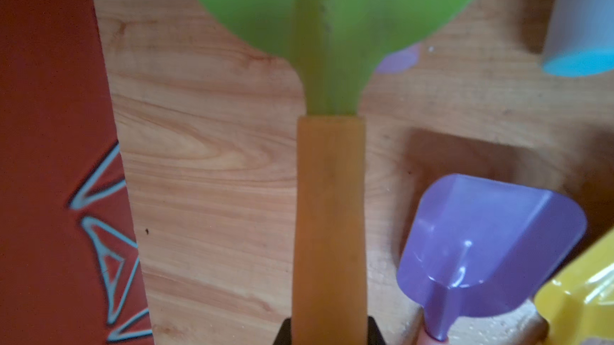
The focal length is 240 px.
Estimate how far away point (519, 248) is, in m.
0.123
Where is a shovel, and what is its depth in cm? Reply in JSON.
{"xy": [492, 234], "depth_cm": 12.4}
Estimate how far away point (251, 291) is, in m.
0.189
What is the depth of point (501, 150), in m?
0.125
